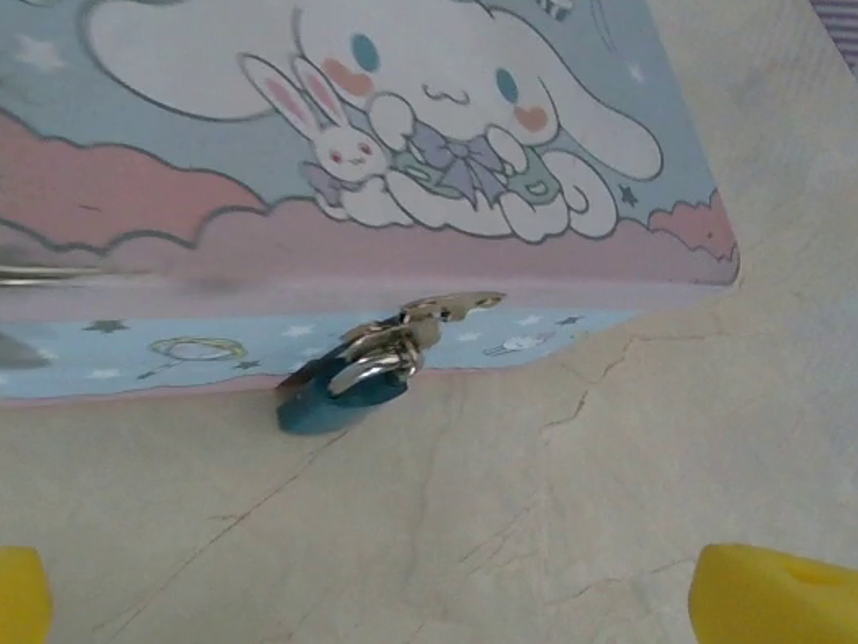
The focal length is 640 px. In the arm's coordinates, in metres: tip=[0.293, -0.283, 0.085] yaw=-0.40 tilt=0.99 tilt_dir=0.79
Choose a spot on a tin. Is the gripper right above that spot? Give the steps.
Tin: at (177, 174)
Going straight down, the gripper lands at: (225, 602)
Offset right in the picture ~ -0.036 m
Offset up in the picture ~ 0.051 m
Picture right, in the arm's axes = (cos(yaw), sin(yaw)) = (cos(-0.40), sin(-0.40)) = (0.921, -0.389)
Picture up, in the arm's axes = (-sin(yaw), cos(yaw)) = (0.389, 0.921)
Move = offset right * picture right + offset up * picture up = -0.036 * (0.921, -0.389) + 0.051 * (0.389, 0.921) = (-0.013, 0.061) m
Goal = tip + move = (0.293, -0.283) + (-0.013, 0.061) = (0.280, -0.222) m
Length of the move = sqrt((-0.013)**2 + 0.061**2) = 0.062 m
Lined up (within 0.02 m)? 0.062 >= 0.02, so no
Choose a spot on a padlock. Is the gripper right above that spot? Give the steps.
Padlock: at (340, 384)
Going straight down, the gripper lands at: (225, 602)
Offset right in the picture ~ 0.011 m
Offset up in the picture ~ 0.043 m
Picture right, in the arm's axes = (cos(yaw), sin(yaw)) = (cos(-0.40), sin(-0.40)) = (0.921, -0.389)
Picture up, in the arm's axes = (-sin(yaw), cos(yaw)) = (0.389, 0.921)
Move = offset right * picture right + offset up * picture up = 0.011 * (0.921, -0.389) + 0.043 * (0.389, 0.921) = (0.027, 0.035) m
Goal = tip + move = (0.293, -0.283) + (0.027, 0.035) = (0.320, -0.248) m
Length of the move = sqrt(0.027**2 + 0.035**2) = 0.044 m
Lined up (within 0.02 m)? 0.044 >= 0.02, so no
